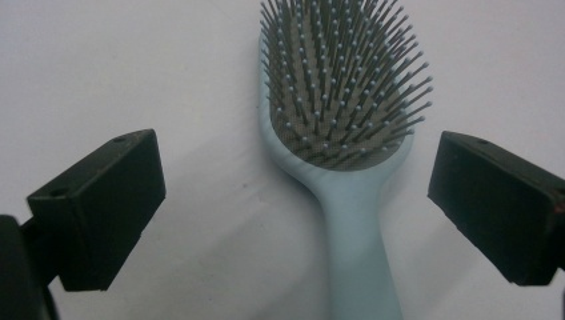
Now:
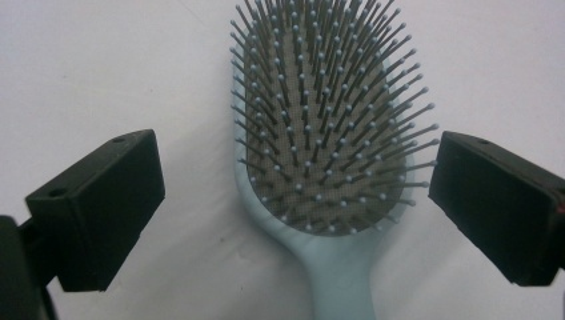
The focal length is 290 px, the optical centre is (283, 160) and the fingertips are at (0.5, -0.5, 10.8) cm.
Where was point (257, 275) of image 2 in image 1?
[276, 215]
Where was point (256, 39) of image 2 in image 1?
[281, 22]
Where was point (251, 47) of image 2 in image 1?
[277, 27]
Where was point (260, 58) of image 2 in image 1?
[283, 36]
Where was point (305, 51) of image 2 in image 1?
[322, 30]
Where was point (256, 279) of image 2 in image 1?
[275, 219]
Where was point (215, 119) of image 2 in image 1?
[241, 90]
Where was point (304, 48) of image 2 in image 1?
[321, 28]
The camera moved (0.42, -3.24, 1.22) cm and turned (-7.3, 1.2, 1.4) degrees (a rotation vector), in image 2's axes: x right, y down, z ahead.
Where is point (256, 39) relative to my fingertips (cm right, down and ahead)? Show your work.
Match in image 1: (281, 22)
Lens distortion: small
Corrected for the turn = (281, 22) rotated by (7.3, -1.2, -1.4) degrees = (270, -26)
Shift in y = -26 - 39 = -65 px
Pixels from centre = -26 - 160 = -186 px
Depth = (focal length * move down - pixels from centre * move ahead) / shift = (290 * (-3.24) - (-186) * 1.22) / (-65) = (-939.6 - (-226.92)) / (-65) = -712.68 / (-65) = 11.0 cm
Right of the camera = (x - centre x) * depth / focal length = (256 - 283) * 11.0 / 290 = -1.0 cm
Down from the camera = (y - centre y) * depth / focal length = (39 - 160) * 11.0 / 290 = -4.6 cm
From the fingertips = (right, down, depth) - fingertips = (-1.0, -4.6, 11.0) - (0.5, -0.5, 10.8) = (-1.5, -4.1, 0.2) cm
Would the fingertips close on that exact spot? no
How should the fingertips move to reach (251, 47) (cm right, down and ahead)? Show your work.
Match in image 1: (277, 27)
Lens distortion: small
Corrected for the turn = (277, 27) rotated by (7.3, -1.2, -1.4) degrees = (266, -21)
Shift in y = -21 - 47 = -68 px
Pixels from centre = -21 - 160 = -181 px
Depth = (focal length * move down - pixels from centre * move ahead) / shift = (290 * (-3.24) - (-181) * 1.22) / (-68) = (-939.6 - (-220.82)) / (-68) = -718.78 / (-68) = 10.6 cm
Right of the camera = (x - centre x) * depth / focal length = (251 - 283) * 10.6 / 290 = -1.2 cm
Down from the camera = (y - centre y) * depth / focal length = (47 - 160) * 10.6 / 290 = -4.1 cm
From the fingertips = (right, down, depth) - fingertips = (-1.2, -4.1, 10.6) - (0.5, -0.5, 10.8) = (-1.7, -3.6, -0.2) cm
Would the fingertips close on that exact spot? no
